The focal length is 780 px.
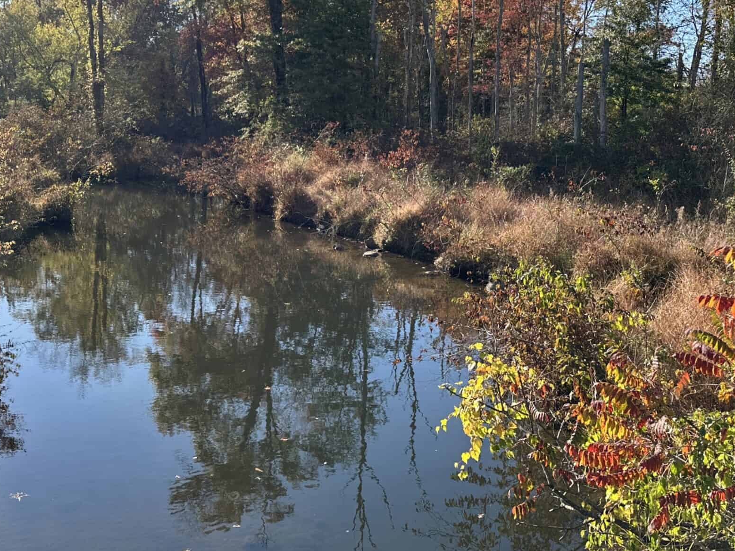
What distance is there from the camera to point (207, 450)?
23.9ft

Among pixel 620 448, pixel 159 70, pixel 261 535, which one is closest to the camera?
pixel 620 448

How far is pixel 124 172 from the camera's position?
30.8 metres

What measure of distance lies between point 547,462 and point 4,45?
37381 mm

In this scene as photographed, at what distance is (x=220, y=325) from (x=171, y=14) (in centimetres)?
3308

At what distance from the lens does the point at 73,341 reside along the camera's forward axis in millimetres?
10709

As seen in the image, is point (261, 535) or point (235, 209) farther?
point (235, 209)

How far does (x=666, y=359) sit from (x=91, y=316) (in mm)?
8550

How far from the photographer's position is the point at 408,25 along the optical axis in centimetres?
2901

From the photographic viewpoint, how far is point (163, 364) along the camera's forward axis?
9734mm

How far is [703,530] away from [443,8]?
31.1 metres

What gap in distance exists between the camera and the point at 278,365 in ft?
32.3

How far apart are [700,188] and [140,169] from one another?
22.0m

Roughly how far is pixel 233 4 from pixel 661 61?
1859cm

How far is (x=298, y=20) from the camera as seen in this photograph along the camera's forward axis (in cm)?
2742

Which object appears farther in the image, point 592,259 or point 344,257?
point 344,257

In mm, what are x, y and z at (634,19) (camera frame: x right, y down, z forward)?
(7775, -7487, 22430)

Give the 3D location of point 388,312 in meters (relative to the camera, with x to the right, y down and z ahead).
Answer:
(0.32, 0.57, 12.35)

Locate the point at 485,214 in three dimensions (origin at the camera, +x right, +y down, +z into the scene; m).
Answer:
(2.22, -1.16, 14.67)

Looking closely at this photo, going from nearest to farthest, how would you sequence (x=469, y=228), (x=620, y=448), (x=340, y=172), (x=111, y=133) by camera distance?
(x=620, y=448) < (x=469, y=228) < (x=340, y=172) < (x=111, y=133)

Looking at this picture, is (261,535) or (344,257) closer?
(261,535)

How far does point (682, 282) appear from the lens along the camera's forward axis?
877 cm

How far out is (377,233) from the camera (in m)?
16.7
